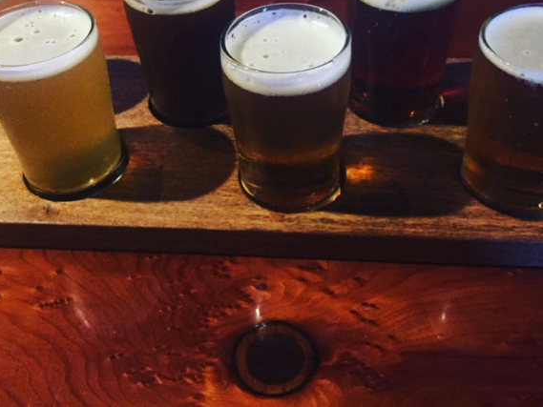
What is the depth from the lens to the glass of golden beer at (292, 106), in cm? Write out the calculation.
Opposite edges: (287, 2), (287, 212)
Real span parallel to the image plane ≈ 10.3 cm
Span in the image = 212 - 2 = 210 px
Focal length ≈ 650 px
Distance = focal length * real span / span in the image = 650 * 10.3 / 210 = 31.9 cm
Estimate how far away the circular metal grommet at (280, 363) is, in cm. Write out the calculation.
Opposite edges: (232, 357), (318, 357)
Real span parallel to the image plane ≈ 3.8 cm
Span in the image = 318 - 232 = 86 px
Distance = focal length * real span / span in the image = 650 * 3.8 / 86 = 28.7 cm
